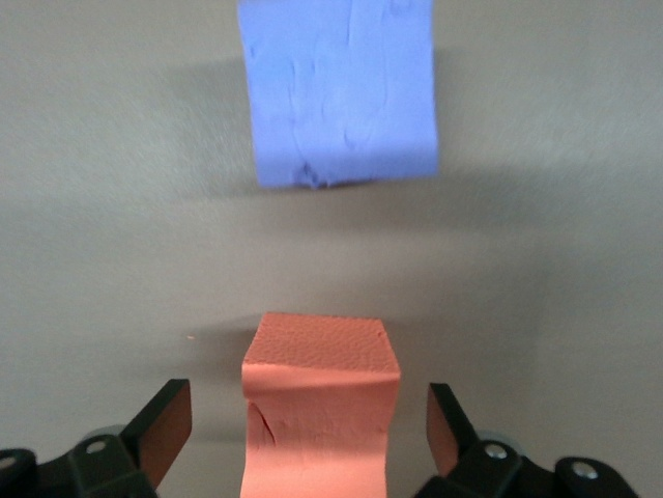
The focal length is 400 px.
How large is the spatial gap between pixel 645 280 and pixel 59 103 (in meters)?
0.299

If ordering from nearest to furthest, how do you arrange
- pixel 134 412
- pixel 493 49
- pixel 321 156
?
pixel 321 156, pixel 493 49, pixel 134 412

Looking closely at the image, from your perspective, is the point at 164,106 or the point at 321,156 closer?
the point at 321,156

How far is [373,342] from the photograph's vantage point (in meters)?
0.175

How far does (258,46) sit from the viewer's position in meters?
0.125

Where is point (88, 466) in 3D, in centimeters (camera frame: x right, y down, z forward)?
(-5.9, 5.1, 9.6)

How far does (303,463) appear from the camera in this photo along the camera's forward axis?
0.152m

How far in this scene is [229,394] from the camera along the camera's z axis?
0.212 metres

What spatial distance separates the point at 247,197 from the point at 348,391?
0.332 feet

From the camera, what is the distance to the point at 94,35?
0.177m

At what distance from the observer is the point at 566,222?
7.82 inches

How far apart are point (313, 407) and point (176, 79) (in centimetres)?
15.4

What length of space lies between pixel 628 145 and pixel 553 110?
4.1 cm

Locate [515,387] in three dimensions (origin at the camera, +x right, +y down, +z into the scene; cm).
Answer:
(9.7, 7.2, 21.5)

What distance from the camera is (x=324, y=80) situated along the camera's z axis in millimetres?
128

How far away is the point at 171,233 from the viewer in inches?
7.67

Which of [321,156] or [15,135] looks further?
[15,135]
